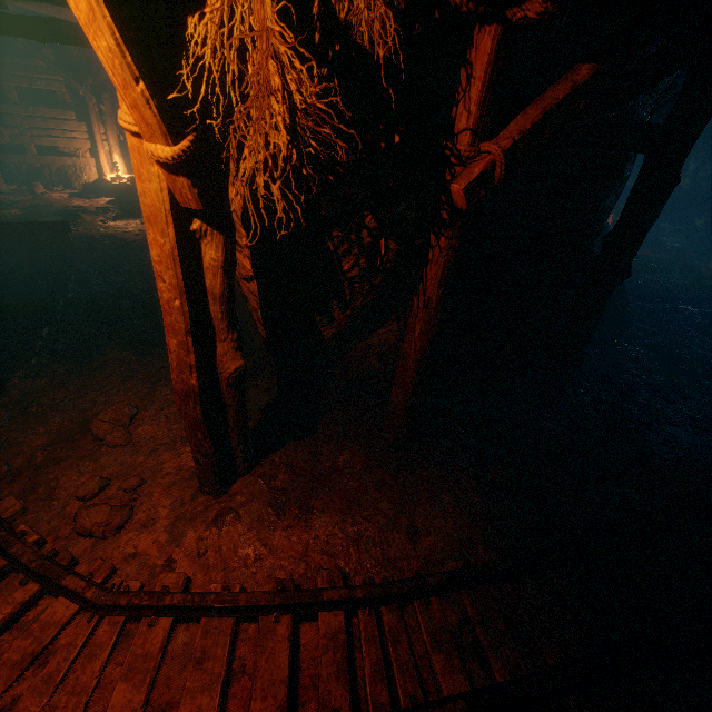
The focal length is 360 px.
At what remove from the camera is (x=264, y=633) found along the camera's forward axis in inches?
97.2

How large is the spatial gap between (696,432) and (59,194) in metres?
16.3

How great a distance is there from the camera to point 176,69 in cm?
172

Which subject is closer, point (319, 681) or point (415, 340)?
point (319, 681)

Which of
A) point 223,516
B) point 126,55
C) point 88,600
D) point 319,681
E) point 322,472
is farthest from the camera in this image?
point 322,472

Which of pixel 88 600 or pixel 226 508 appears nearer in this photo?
pixel 88 600

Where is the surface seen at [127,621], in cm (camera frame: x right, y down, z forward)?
(-161, 186, 250)

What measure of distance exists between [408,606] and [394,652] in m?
0.35

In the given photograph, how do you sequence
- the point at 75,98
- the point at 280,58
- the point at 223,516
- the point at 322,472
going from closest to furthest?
the point at 280,58, the point at 223,516, the point at 322,472, the point at 75,98

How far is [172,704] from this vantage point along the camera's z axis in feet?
7.13

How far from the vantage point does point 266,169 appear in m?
2.38

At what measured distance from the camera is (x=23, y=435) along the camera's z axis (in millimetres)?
3729

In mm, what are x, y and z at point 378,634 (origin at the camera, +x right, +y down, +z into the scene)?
(168, 2047, 2615)

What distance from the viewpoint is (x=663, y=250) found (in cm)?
1382

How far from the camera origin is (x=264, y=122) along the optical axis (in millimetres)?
1709

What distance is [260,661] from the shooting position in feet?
7.69

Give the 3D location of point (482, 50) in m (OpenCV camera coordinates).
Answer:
(0.74, -1.78, 2.07)

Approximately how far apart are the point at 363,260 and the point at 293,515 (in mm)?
2424

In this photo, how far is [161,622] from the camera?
2459 mm

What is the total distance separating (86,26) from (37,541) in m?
3.46

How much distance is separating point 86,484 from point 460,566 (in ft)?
11.2

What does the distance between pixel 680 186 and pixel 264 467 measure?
2013 cm

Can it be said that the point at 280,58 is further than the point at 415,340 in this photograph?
No
